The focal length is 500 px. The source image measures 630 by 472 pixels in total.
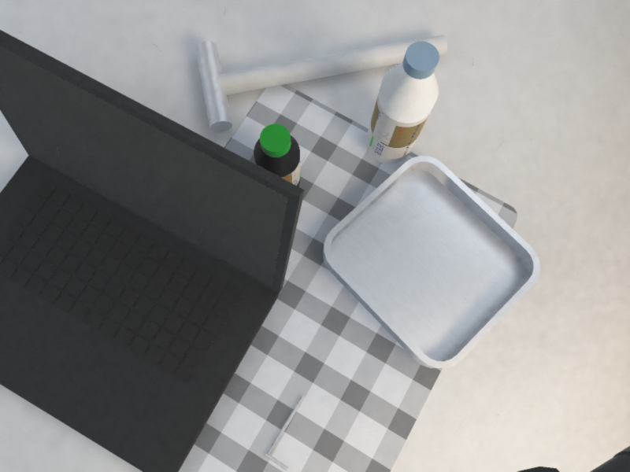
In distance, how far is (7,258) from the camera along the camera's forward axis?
550mm

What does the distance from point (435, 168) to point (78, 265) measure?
416 millimetres

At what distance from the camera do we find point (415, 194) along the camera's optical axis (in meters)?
0.589

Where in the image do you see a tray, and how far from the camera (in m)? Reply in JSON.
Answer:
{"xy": [431, 262], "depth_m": 0.569}

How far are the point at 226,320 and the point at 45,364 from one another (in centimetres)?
19.2

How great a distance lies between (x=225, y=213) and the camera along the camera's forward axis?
0.449m

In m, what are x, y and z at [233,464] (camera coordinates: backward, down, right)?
(-0.514, 0.235, -0.084)

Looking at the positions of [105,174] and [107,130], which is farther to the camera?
[105,174]

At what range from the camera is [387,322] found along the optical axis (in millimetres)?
527

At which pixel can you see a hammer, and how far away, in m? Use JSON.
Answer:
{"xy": [288, 72], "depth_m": 0.603}

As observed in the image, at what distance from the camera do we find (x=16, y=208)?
22.22 inches

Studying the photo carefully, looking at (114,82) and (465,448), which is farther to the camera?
(114,82)

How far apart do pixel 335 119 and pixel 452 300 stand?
258mm

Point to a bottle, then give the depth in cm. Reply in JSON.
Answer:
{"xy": [403, 104], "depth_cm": 47.6}

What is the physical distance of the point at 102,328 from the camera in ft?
1.746

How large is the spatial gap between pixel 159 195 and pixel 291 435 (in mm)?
281

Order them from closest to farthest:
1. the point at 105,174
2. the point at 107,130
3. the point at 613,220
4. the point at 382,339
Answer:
the point at 107,130 → the point at 105,174 → the point at 382,339 → the point at 613,220

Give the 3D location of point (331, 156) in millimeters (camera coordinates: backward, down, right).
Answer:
(-603, -96, 19)

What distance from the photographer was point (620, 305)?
566 mm

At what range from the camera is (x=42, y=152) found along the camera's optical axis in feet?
1.807
